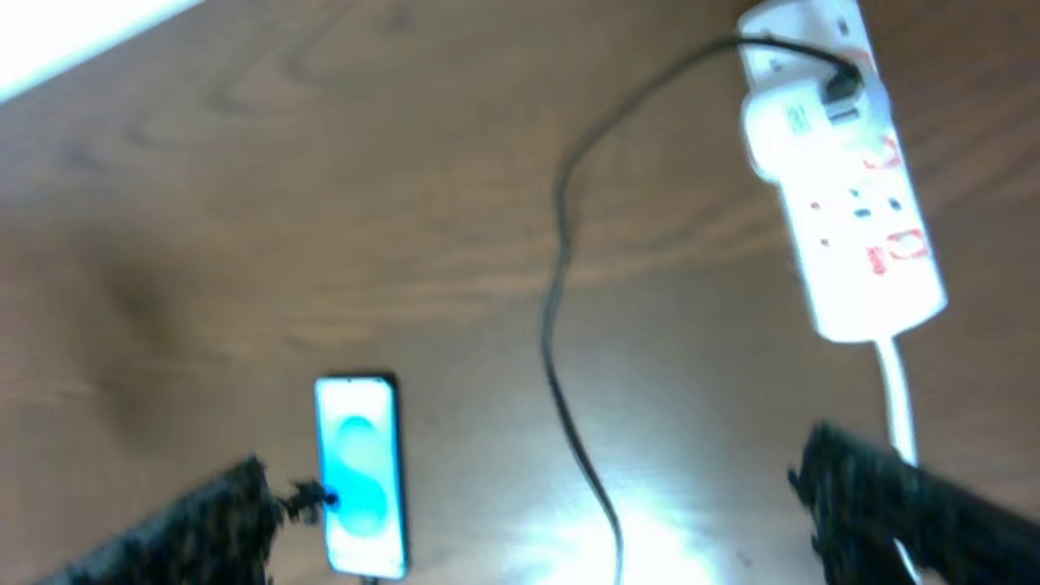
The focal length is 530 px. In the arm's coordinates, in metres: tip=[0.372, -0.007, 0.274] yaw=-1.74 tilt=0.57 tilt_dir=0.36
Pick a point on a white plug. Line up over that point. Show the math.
White plug: at (787, 122)
Where the gripper would land: (644, 364)
Offset right in the image ≈ 0.083 m
Offset up in the image ≈ 0.139 m
Image right, in the arm's axes = (cos(yaw), sin(yaw)) = (cos(-1.74), sin(-1.74)) = (-0.168, -0.986)
Image up, in the arm's axes = (-sin(yaw), cos(yaw)) = (0.986, -0.168)
Move = offset right · image right + offset up · image up = 0.083 · (-0.168, -0.986) + 0.139 · (0.986, -0.168) = (0.123, -0.105) m
Target = tip + move = (0.372, -0.007) + (0.123, -0.105) = (0.495, -0.112) m
Length of the move = √(0.123² + (-0.105)²) = 0.162 m
Already lined up (within 0.02 m)? 0.162 ≥ 0.02, so no
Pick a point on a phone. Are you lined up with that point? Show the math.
Phone: at (358, 470)
Where the gripper would land: (644, 364)
Offset right in the image ≈ -0.228 m
Offset up in the image ≈ -0.094 m
Image right, in the arm's axes = (cos(yaw), sin(yaw)) = (cos(-1.74), sin(-1.74)) = (-0.168, -0.986)
Image up, in the arm's axes = (-sin(yaw), cos(yaw)) = (0.986, -0.168)
Move = offset right · image right + offset up · image up = -0.228 · (-0.168, -0.986) + (-0.094) · (0.986, -0.168) = (-0.054, 0.241) m
Target = tip + move = (0.372, -0.007) + (-0.054, 0.241) = (0.318, 0.234) m
Length of the move = √((-0.054)² + 0.241²) = 0.247 m
Lined up (within 0.02 m)? 0.247 ≥ 0.02, so no
